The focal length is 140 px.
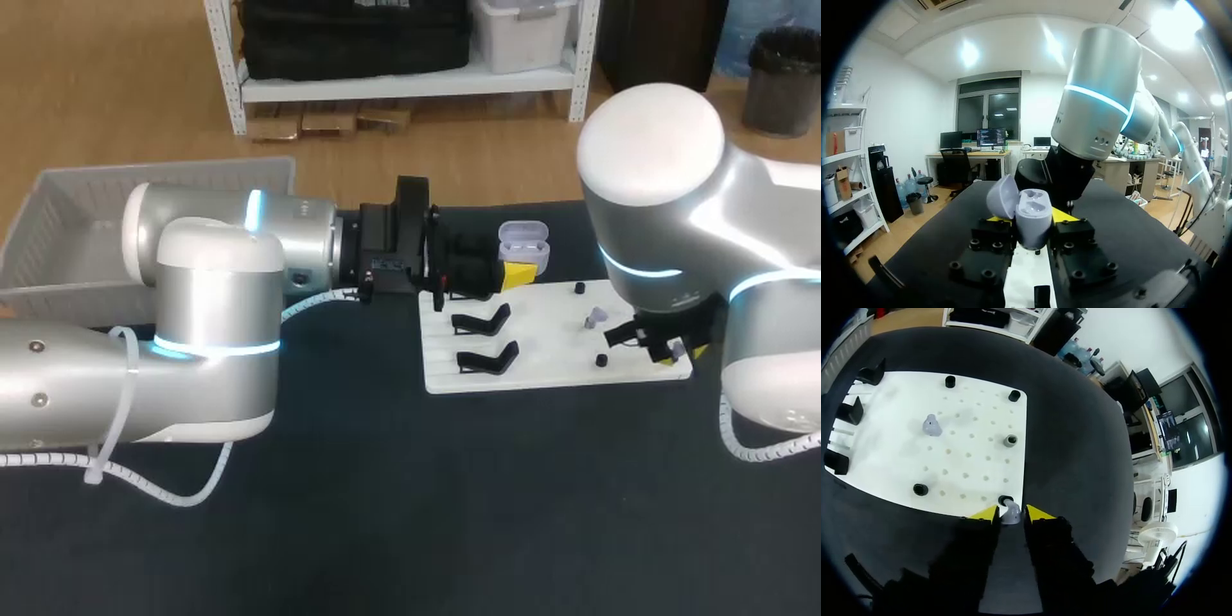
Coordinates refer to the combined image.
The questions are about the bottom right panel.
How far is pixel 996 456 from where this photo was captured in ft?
0.452

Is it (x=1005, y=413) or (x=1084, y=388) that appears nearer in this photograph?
(x=1005, y=413)

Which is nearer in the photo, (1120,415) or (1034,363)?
(1034,363)

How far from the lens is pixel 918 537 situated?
8.9cm

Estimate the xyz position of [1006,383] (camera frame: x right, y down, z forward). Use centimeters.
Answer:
(-1.6, -10.3, 16.9)

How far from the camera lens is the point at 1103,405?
28.6 cm

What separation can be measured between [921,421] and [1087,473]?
236mm

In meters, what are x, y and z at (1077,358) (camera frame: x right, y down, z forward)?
(0.816, -1.374, 1.368)

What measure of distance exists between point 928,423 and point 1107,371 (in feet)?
9.433

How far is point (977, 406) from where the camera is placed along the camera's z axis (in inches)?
5.55

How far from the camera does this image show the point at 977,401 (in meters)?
0.142

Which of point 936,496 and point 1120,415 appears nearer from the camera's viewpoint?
point 936,496

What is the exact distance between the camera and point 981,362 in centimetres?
16.1

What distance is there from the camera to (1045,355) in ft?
0.767

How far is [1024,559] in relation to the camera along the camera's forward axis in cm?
12.7

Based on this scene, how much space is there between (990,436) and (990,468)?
3.3 cm

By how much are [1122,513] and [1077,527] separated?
17.9 centimetres
